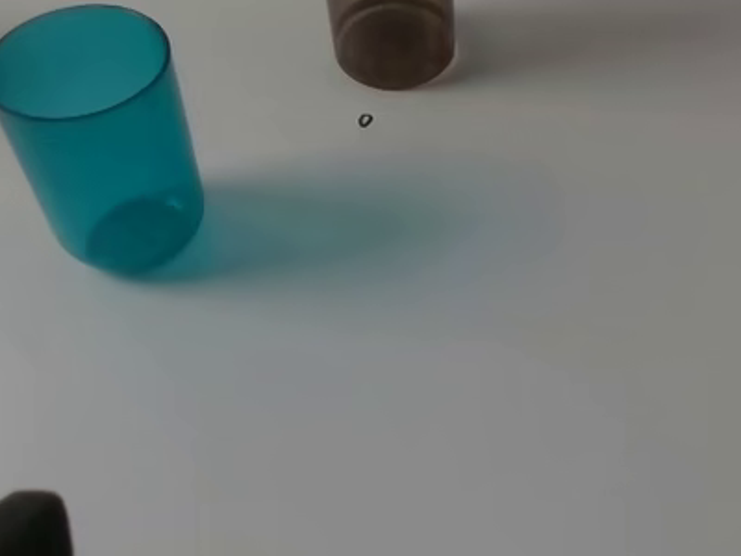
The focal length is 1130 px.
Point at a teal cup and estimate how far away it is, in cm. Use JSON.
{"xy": [95, 136], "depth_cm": 42.1}
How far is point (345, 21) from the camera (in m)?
0.544
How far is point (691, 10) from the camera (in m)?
0.613
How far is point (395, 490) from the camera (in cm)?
41.5
